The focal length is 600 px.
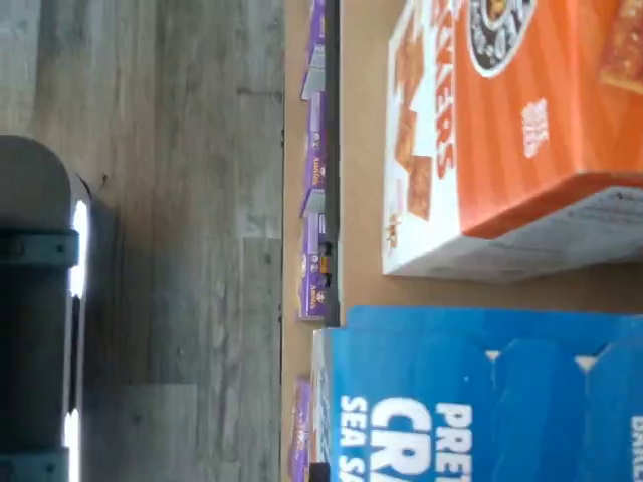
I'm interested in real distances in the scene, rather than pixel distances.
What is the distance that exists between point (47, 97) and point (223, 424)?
2.085ft

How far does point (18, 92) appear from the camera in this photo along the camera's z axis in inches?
41.30

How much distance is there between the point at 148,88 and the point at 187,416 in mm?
572

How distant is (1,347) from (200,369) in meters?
0.383

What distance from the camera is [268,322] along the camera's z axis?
41.21 inches

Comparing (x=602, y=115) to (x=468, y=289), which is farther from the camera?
(x=468, y=289)

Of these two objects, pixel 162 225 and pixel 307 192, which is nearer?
pixel 307 192

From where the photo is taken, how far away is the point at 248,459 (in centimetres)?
100.6

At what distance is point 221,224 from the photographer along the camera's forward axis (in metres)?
1.062

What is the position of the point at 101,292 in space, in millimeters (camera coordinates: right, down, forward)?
(-381, 68, 1017)

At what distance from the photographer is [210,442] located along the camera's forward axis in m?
1.003

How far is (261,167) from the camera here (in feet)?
3.565

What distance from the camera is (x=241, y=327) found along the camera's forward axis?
1039mm

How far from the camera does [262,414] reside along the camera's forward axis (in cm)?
102.1

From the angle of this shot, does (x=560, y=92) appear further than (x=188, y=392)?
No

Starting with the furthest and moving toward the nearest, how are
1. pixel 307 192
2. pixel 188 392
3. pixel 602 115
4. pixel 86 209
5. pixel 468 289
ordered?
1. pixel 188 392
2. pixel 307 192
3. pixel 86 209
4. pixel 468 289
5. pixel 602 115

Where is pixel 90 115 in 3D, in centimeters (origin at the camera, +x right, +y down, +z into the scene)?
(-41.5, -23.6, 106.0)

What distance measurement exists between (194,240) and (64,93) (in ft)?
1.115

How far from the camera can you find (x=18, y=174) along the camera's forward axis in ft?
2.313

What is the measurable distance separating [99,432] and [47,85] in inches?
23.42

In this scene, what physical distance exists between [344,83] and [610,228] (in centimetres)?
20.9

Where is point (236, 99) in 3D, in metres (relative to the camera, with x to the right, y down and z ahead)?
(-0.169, -0.275, 1.099)

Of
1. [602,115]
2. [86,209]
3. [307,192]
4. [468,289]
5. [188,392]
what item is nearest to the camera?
[602,115]
